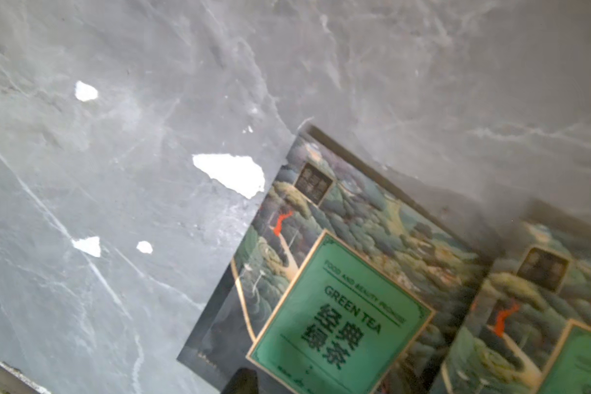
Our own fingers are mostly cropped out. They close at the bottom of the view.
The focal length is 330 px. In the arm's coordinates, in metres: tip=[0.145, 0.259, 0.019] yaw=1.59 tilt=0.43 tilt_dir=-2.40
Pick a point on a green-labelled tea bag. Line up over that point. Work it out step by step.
Green-labelled tea bag: at (339, 310)
Going straight down, the gripper lands at: (327, 370)
Error right in the picture ≈ 0.004 m
Error up in the picture ≈ 0.019 m
Picture right, in the arm's axes = (cos(yaw), sin(yaw)) = (cos(1.59), sin(1.59)) = (-0.019, 1.000)
Picture up, in the arm's axes = (-sin(yaw), cos(yaw)) = (-1.000, -0.019)
Move = error right × picture right + error up × picture up = 0.004 × (-0.019, 1.000) + 0.019 × (-1.000, -0.019) = (-0.019, 0.004) m
Goal = tip + move = (0.145, 0.259) + (-0.019, 0.004) = (0.126, 0.263) m
Length of the move = √((-0.019)² + 0.004²) = 0.019 m
Lined up to begin with (within 0.02 m)? 0.019 < 0.02, so yes
